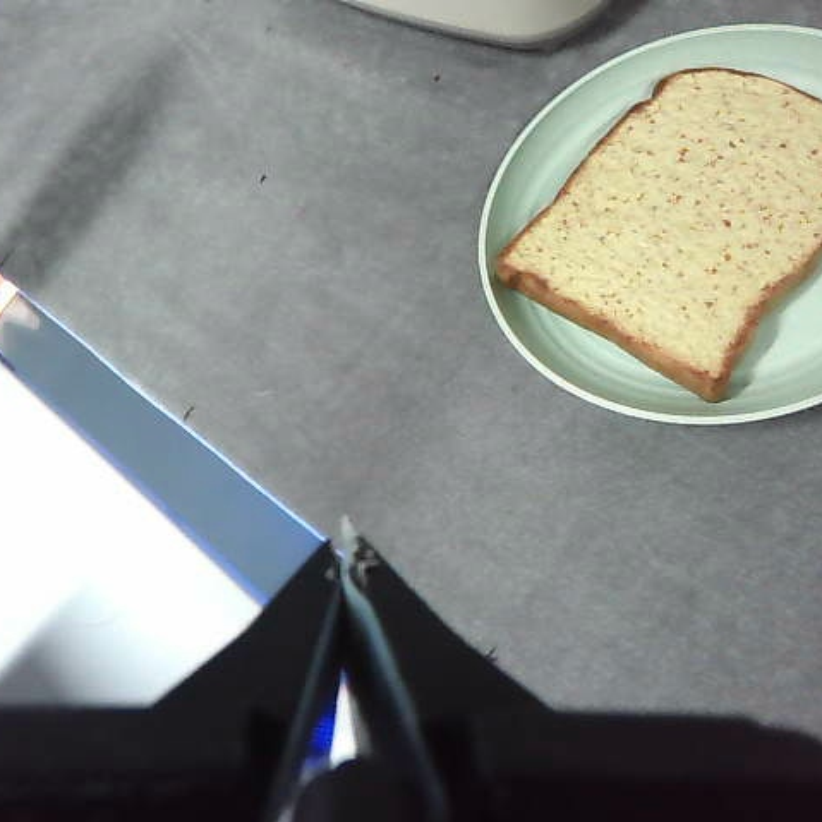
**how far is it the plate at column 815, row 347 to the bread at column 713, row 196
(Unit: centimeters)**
about 7.8 cm

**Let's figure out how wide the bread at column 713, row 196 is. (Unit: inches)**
about 4.3 in

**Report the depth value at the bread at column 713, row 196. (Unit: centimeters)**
about 34.2 cm

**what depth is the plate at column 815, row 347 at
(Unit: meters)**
about 0.324 m

